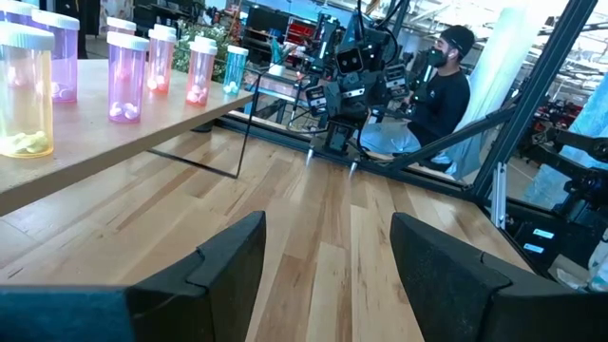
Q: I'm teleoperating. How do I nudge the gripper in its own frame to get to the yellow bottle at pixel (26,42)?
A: 13.5 centimetres left, then 6.4 centimetres up, then 5.1 centimetres forward
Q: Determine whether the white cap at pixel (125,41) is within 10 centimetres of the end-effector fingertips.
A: No
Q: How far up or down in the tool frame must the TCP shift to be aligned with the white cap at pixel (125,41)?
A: 6.9 centimetres up
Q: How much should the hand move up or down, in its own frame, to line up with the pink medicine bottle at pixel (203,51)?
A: 6.5 centimetres up
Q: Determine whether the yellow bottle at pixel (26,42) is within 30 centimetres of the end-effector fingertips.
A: Yes
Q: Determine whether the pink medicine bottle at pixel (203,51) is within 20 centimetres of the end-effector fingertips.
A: No
